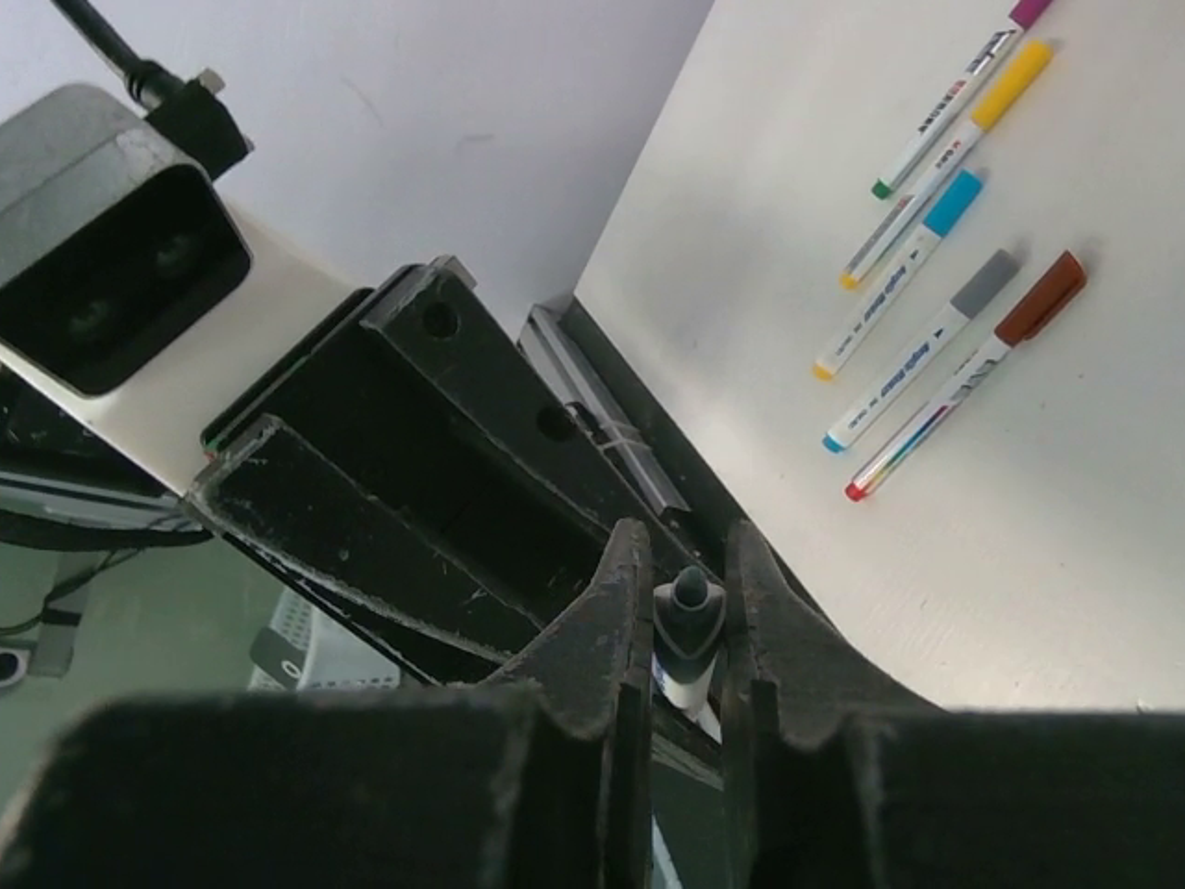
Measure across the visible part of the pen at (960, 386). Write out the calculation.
Physical span ≈ 14.0 cm
Edges: (853, 499), (1079, 264)
Span in pixels = √((1079 - 853)² + (499 - 264)²) = 326 px
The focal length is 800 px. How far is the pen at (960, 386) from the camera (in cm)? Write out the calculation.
Depth = focal length × physical span / span in pixels = 800 × 14.0 / 326 = 34.4 cm
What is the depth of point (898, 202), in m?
0.403
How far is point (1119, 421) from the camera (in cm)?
28.9
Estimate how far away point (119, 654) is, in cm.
81.5
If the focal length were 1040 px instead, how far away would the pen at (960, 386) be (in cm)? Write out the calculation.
Depth = focal length × physical span / span in pixels = 1040 × 14.0 / 326 = 44.7 cm
